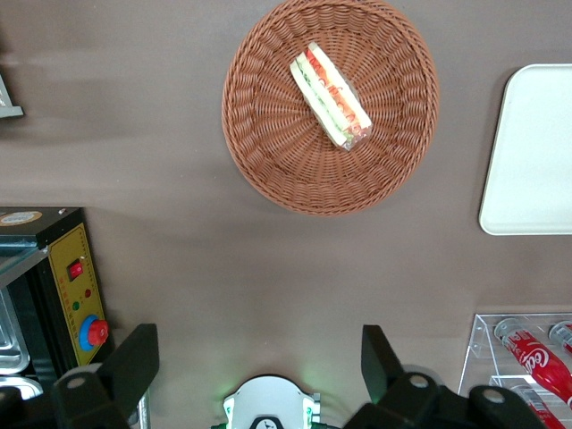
fingertips nearer the basket at (268,143) or the sandwich at (331,94) ... sandwich
